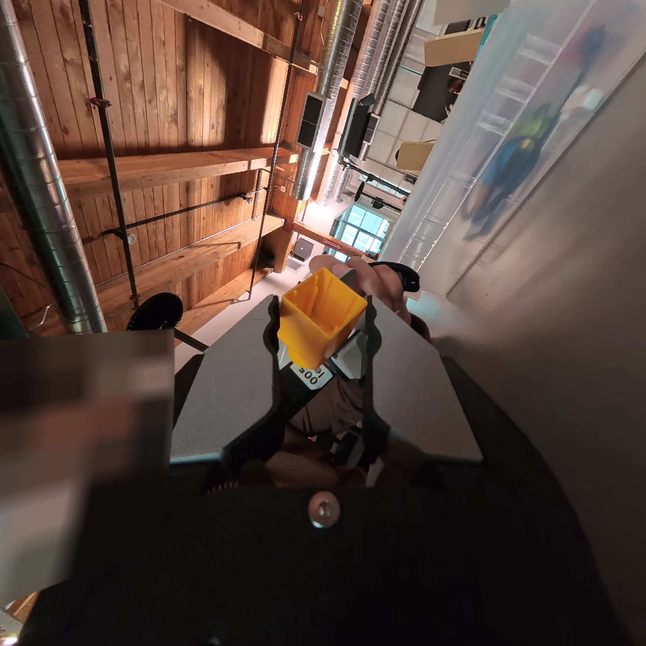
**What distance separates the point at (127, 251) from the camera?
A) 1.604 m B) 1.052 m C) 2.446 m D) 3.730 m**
C

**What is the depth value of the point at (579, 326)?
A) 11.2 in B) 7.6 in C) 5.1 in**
C

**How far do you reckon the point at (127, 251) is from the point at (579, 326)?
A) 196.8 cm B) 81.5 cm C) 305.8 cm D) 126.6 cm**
C

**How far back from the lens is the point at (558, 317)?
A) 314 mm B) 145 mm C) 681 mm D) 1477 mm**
B

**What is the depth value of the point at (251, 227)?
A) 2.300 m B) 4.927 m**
B

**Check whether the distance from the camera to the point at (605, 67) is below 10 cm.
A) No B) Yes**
A

